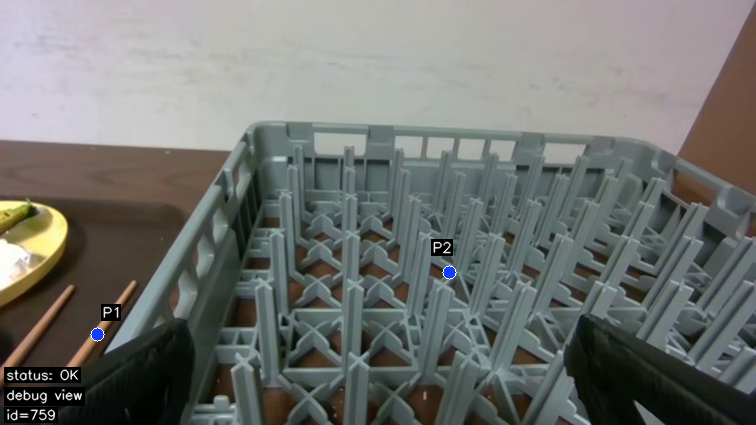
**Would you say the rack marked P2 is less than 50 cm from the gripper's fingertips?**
Yes

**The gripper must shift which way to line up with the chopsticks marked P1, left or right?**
Left

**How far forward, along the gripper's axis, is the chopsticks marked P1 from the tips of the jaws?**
14.7 cm

